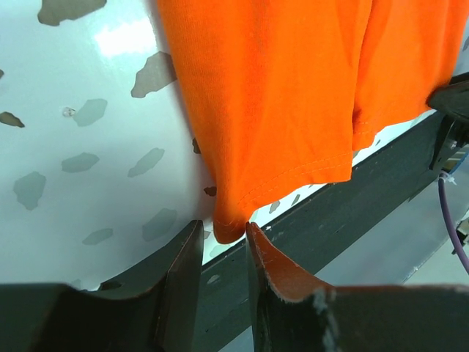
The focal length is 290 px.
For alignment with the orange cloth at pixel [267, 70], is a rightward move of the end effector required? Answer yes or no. Yes.
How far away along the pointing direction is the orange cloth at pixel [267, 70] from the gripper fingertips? Approximately 29mm.
